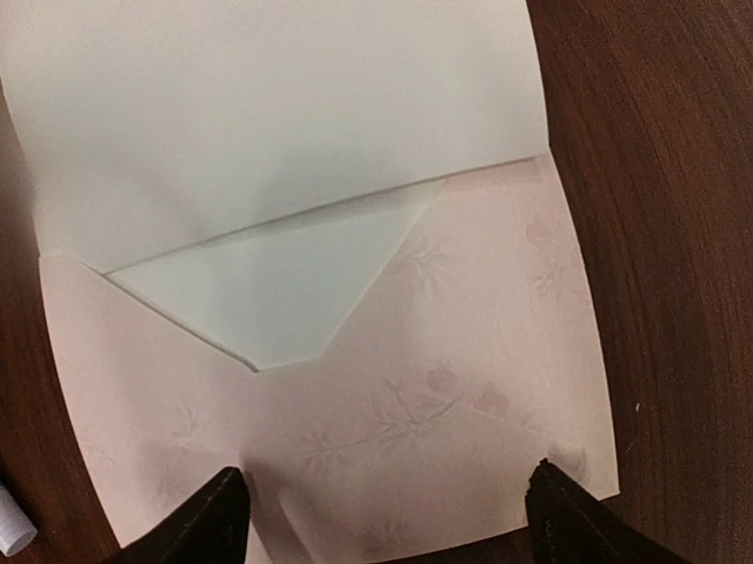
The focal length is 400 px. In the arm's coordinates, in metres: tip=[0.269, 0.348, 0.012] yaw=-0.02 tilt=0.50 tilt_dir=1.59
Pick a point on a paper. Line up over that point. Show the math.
Paper: pixel (395, 445)
Going straight down, the gripper lands at: (388, 488)
Error right in the image ≈ 0.002 m
Error up in the image ≈ 0.012 m
Image right, in the arm's axes = (cos(yaw), sin(yaw)) = (cos(-0.02), sin(-0.02)) = (1.000, -0.020)
Image up, in the arm's axes = (-sin(yaw), cos(yaw)) = (0.020, 1.000)
Move = error right × image right + error up × image up = 0.002 × (1.000, -0.020) + 0.012 × (0.020, 1.000) = (0.002, 0.012) m
Target = tip + move = (0.269, 0.348) + (0.002, 0.012) = (0.271, 0.360) m
Distance to move = √(0.002² + 0.012²) = 0.012 m
Lined up already (within 0.02 m)? 0.012 < 0.02, so yes
